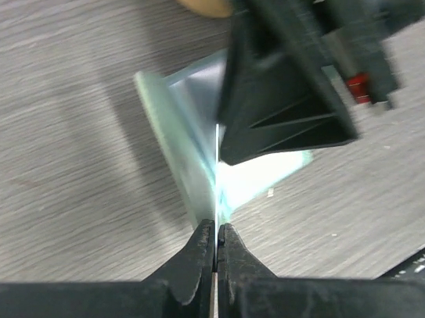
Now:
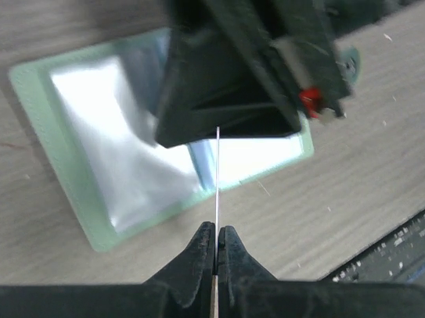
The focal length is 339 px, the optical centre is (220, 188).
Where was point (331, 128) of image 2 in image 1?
[327, 155]
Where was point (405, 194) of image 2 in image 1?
[421, 218]
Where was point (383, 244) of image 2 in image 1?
[401, 271]
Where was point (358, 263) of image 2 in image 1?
hidden
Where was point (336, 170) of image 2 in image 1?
[337, 196]
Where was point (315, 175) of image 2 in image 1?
[314, 201]
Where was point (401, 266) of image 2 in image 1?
out of view
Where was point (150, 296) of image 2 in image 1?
on the gripper
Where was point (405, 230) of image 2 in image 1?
out of view
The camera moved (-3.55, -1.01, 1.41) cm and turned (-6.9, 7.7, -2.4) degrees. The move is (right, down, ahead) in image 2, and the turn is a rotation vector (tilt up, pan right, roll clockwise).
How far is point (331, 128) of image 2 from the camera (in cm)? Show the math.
Same point in image 1: (327, 155)
Lens distortion: small
With the camera's turn undone = (327, 155) rotated by (6.9, -7.7, 2.4) degrees = (282, 118)
Shift in x = 282 − 331 = -49 px
Pixels from centre = 282 − 220 = 62 px
Depth = (focal length × move right − pixels from centre × move ahead) / shift = (339 × (-3.55) − 62 × 1.41) / (-49) = (-1203.45 − 87.42) / (-49) = -1290.87 / (-49) = 26.3 cm
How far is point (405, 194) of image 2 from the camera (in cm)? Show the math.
Same point in image 1: (421, 218)
Lens distortion: small
With the camera's turn undone = (421, 218) rotated by (6.9, -7.7, 2.4) degrees = (362, 183)
Shift in x = 362 − 405 = -43 px
Pixels from centre = 362 − 220 = 142 px
Depth = (focal length × move right − pixels from centre × move ahead) / shift = (339 × (-3.55) − 142 × 1.41) / (-43) = (-1203.45 − 200.22) / (-43) = -1403.67 / (-43) = 32.6 cm
